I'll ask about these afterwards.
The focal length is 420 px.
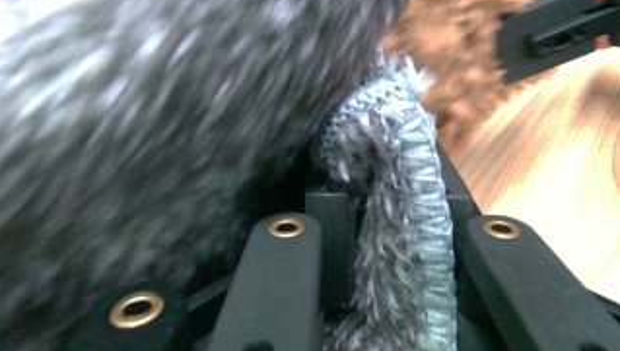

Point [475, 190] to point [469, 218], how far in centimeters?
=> 10.3
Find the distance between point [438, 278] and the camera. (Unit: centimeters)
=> 7.7
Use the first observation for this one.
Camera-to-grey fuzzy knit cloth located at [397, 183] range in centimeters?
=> 8.3
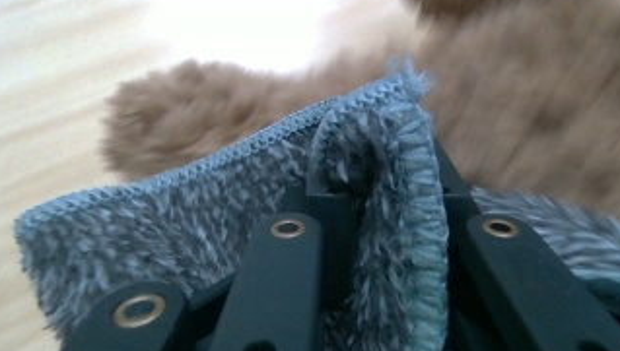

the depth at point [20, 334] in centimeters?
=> 17.9
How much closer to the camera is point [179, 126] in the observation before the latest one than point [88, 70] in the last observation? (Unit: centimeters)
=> 18.5
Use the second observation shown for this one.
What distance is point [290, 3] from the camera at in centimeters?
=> 29.4
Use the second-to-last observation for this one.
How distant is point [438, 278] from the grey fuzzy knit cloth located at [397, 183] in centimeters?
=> 2.0
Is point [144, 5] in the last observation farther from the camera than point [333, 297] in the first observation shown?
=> Yes.
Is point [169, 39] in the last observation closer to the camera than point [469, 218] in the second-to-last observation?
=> No.
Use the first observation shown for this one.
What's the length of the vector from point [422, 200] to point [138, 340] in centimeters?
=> 5.3
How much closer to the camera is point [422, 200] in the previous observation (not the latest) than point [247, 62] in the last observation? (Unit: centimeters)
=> 18.2
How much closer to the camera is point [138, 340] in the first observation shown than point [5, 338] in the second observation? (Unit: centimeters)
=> 11.9
